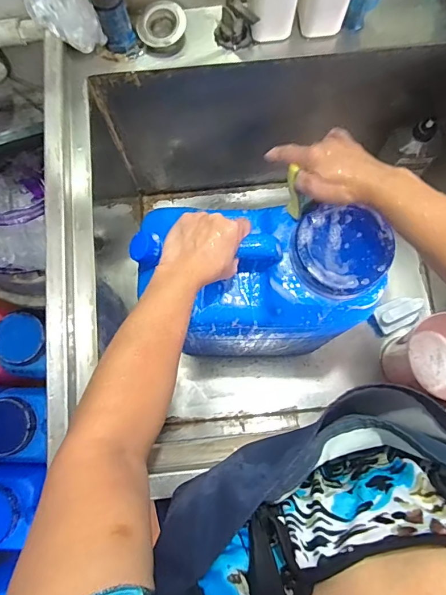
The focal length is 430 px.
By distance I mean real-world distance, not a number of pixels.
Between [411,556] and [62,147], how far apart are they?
571 millimetres

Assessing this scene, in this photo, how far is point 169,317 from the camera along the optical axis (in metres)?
0.409

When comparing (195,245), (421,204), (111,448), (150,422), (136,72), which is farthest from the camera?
(136,72)

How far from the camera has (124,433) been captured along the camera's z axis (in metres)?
0.337

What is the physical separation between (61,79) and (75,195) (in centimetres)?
16.7

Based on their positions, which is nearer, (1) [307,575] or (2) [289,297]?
(1) [307,575]

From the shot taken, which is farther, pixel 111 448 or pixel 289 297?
pixel 289 297

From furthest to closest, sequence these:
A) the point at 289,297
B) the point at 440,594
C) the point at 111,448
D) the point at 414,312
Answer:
the point at 414,312
the point at 289,297
the point at 111,448
the point at 440,594

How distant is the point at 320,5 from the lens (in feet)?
1.887

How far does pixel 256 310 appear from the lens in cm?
56.6

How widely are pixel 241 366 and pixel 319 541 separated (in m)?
0.699

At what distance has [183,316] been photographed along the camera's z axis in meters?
0.432

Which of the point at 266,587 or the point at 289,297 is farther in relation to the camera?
the point at 289,297

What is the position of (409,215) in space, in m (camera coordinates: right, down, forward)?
(0.184, -0.080, 0.420)

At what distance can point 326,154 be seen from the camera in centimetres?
47.5

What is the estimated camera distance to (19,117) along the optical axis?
3.320 feet

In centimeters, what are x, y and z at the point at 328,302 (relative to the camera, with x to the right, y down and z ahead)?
(13.2, 0.6, 53.2)

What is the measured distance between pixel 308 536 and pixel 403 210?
1.053 ft

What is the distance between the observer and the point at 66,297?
20.47 inches

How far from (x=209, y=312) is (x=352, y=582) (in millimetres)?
391

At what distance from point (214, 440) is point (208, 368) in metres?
0.412

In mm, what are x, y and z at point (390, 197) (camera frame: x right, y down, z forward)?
(170, -102, 434)

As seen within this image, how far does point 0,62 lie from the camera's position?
2.616ft
